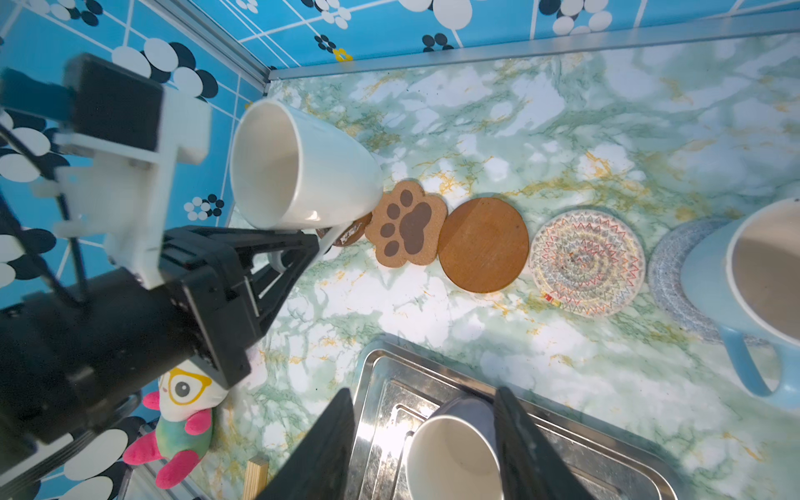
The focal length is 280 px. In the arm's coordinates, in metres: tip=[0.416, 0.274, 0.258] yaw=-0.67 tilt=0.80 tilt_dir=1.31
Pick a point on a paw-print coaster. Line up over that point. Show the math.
Paw-print coaster: pixel (407, 223)
Going straight down, the gripper lands at: (498, 347)
Error right in the image ~ -0.112 m
Error up in the image ~ 0.148 m
Image right, in the arm's axes = (cos(yaw), sin(yaw)) = (cos(-0.67), sin(-0.67)) = (0.784, -0.621)
Image up, in the arm's axes = (-sin(yaw), cos(yaw)) = (0.621, 0.784)
Move = error right * image right + error up * image up = -0.112 * (0.784, -0.621) + 0.148 * (0.621, 0.784) = (0.004, 0.186) m
Goal = tip + move = (0.416, 0.274) + (0.004, 0.186) = (0.420, 0.460) m
Distance to move = sqrt(0.004**2 + 0.186**2) = 0.186 m
Lined up before moving (within 0.02 m)? 0.186 >= 0.02, so no
